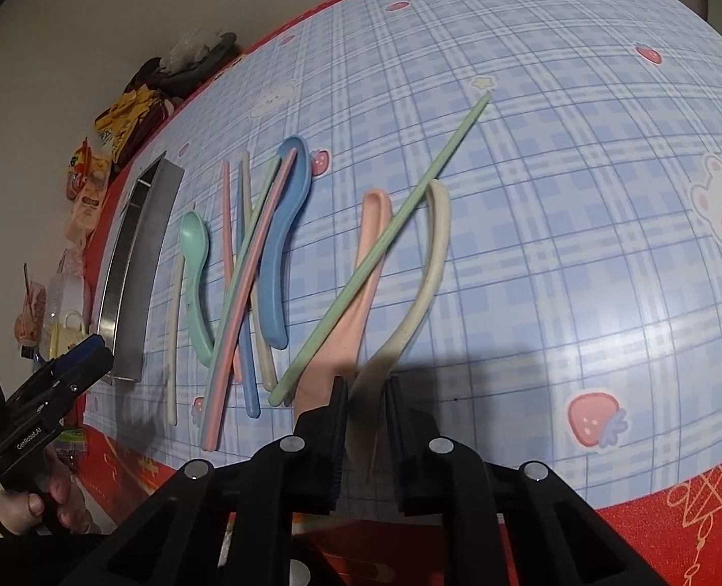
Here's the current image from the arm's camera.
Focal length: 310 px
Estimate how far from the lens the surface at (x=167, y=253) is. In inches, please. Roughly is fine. about 12 in
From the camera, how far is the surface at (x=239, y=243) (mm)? about 233 mm
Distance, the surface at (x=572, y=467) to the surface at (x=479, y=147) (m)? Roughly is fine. about 0.17 m
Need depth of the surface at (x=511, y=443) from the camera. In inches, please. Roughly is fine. about 4 in
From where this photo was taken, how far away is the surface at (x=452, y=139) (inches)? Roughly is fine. about 7 in
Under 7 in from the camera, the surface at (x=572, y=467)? yes
